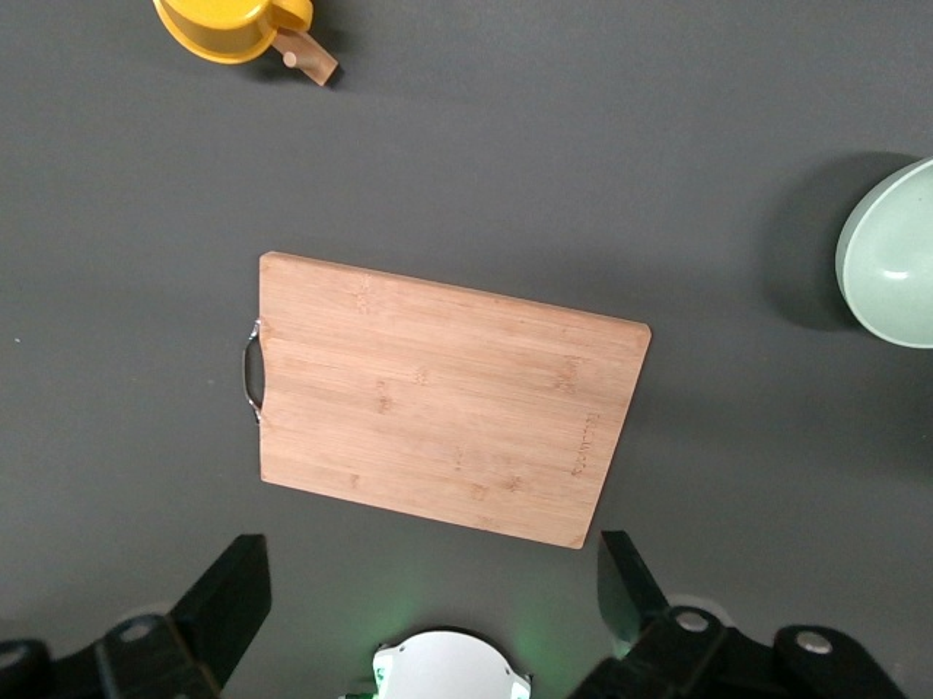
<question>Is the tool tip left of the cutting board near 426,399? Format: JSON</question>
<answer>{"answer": false}</answer>
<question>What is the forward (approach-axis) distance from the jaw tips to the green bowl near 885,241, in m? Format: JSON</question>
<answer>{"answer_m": 0.255}</answer>
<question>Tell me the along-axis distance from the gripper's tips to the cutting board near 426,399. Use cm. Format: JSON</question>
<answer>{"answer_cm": 34.4}</answer>
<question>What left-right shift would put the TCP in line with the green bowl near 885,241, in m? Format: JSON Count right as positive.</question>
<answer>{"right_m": 0.311}</answer>
